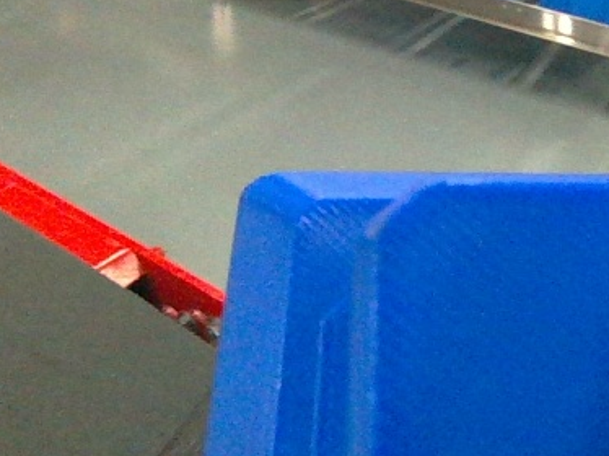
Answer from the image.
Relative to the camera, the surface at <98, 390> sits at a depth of 0.404 m.
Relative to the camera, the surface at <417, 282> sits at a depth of 0.061 m.
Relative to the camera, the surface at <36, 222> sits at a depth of 0.527 m.
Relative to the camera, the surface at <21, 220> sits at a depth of 0.530 m.
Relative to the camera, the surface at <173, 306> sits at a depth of 0.485 m.
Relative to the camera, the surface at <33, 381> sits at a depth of 0.408 m.
